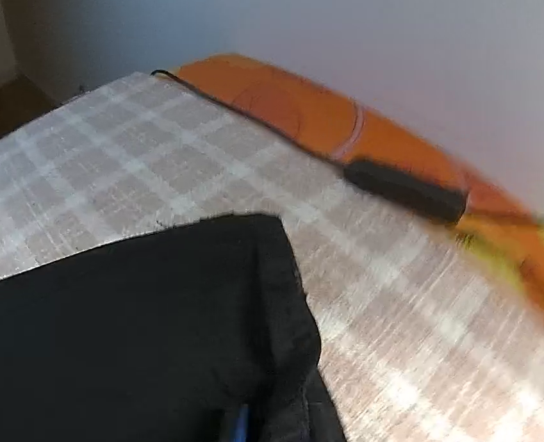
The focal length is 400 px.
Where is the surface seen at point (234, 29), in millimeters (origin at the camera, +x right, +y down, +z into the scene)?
(-32, -176, 334)

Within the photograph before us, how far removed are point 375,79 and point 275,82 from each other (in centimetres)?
7.4

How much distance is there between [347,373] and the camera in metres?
0.144

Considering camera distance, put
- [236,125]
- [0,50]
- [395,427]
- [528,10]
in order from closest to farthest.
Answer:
[395,427]
[528,10]
[236,125]
[0,50]

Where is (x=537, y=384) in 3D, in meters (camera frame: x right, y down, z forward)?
(0.124, 0.067, 0.144)

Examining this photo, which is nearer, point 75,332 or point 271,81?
point 75,332

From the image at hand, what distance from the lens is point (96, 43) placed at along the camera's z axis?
54.9cm

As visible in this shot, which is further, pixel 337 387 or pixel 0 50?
pixel 0 50

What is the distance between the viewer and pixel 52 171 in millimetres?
213

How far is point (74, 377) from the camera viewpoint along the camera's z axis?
12.3 centimetres

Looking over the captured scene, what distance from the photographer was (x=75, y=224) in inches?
7.29

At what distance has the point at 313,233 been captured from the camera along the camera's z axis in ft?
0.618

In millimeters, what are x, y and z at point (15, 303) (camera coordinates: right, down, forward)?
(-111, 30, 146)

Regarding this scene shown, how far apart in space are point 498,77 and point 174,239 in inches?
7.90

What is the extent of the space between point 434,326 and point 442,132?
143 millimetres

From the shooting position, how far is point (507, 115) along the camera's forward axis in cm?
20.7

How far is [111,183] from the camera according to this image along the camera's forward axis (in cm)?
20.5

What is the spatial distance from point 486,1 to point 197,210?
19.9 centimetres

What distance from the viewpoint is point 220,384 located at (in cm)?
12.5

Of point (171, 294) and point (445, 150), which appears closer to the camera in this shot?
point (171, 294)

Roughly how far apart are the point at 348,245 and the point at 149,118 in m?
0.155

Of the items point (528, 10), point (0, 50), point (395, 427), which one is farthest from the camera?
point (0, 50)

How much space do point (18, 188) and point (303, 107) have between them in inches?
7.40
